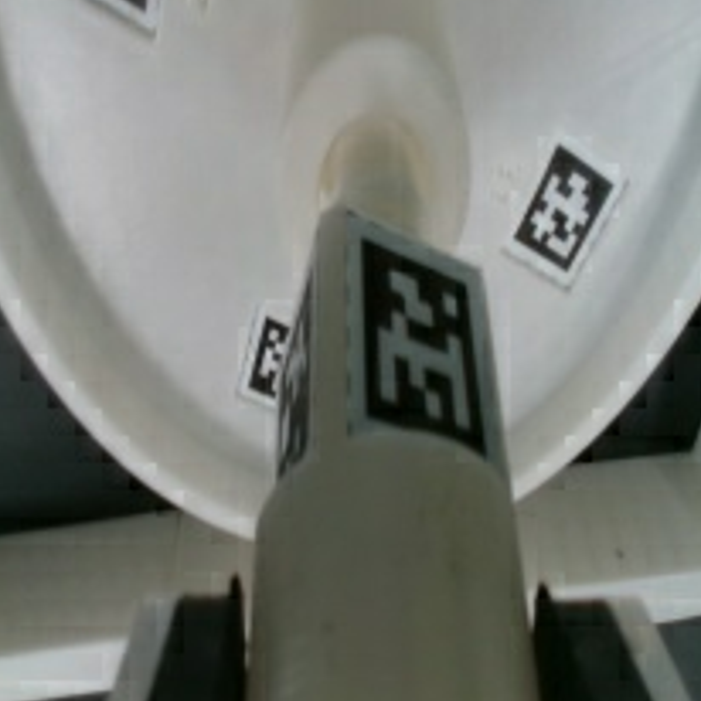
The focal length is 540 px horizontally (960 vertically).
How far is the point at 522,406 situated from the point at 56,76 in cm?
15.0

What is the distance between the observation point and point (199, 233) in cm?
15.2

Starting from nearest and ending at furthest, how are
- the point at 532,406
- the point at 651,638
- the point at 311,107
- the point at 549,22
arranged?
the point at 651,638, the point at 311,107, the point at 549,22, the point at 532,406

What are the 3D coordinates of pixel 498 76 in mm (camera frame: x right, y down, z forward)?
(38, -39, 136)

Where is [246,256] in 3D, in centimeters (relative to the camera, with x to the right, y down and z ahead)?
(-3.0, -1.5, 15.6)

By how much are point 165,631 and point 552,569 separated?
0.510 ft

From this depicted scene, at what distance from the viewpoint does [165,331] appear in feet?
0.545

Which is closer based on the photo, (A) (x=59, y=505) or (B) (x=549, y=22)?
(B) (x=549, y=22)

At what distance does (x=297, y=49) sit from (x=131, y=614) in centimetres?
13.2

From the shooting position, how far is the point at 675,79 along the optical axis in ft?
0.456

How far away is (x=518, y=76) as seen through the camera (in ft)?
0.448

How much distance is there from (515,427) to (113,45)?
0.141 m

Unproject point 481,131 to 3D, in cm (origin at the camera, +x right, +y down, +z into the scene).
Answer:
(3.5, -3.3, 14.3)

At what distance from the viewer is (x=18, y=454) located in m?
0.190

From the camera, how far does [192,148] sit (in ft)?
0.461

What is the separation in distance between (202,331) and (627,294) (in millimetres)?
130

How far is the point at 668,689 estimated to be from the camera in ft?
0.230

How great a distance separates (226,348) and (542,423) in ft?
0.348

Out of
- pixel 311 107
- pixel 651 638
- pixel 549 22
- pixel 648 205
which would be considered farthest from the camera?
pixel 648 205

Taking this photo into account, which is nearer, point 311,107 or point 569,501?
point 311,107

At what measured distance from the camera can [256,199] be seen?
148mm

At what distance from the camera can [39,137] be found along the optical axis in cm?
13.6

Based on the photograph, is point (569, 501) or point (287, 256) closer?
point (287, 256)
